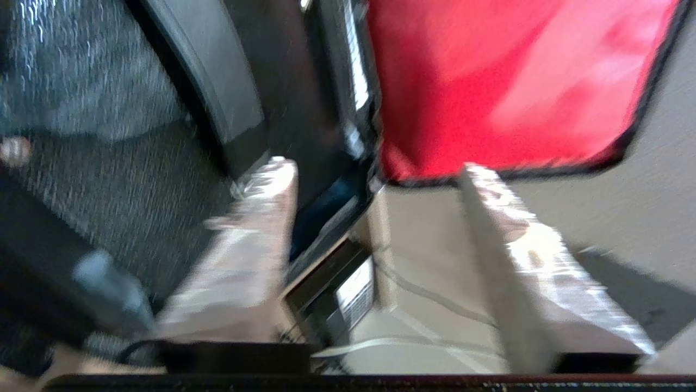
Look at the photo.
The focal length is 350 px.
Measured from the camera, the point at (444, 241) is 48 cm away.
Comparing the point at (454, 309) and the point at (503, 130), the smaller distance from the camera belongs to the point at (503, 130).
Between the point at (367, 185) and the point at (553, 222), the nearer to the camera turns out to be the point at (367, 185).
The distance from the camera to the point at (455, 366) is 66 cm.
